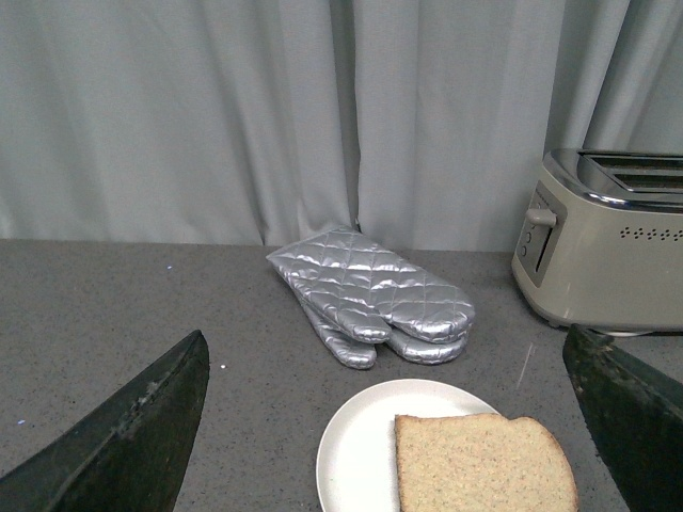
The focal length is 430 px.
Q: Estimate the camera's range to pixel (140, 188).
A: around 63.6 centimetres
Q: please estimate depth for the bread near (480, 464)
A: around 35.5 centimetres
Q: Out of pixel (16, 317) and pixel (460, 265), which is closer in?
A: pixel (16, 317)
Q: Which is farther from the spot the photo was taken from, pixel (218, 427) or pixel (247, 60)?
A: pixel (247, 60)
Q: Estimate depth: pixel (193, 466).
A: around 36.6 centimetres
